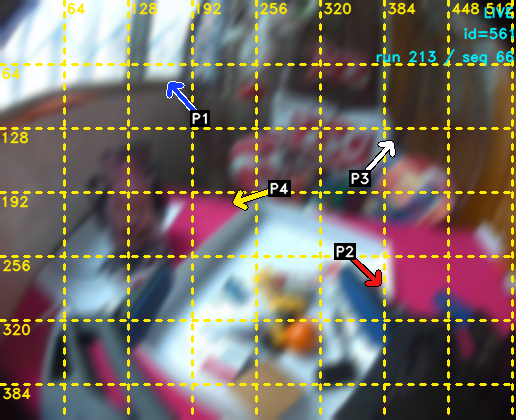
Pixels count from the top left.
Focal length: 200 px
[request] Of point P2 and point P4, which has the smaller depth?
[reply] Point P2.
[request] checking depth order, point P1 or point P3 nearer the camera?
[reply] Closer: point P1
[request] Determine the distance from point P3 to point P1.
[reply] I get 96.0 cm.
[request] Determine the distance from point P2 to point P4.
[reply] Around 30.1 cm.
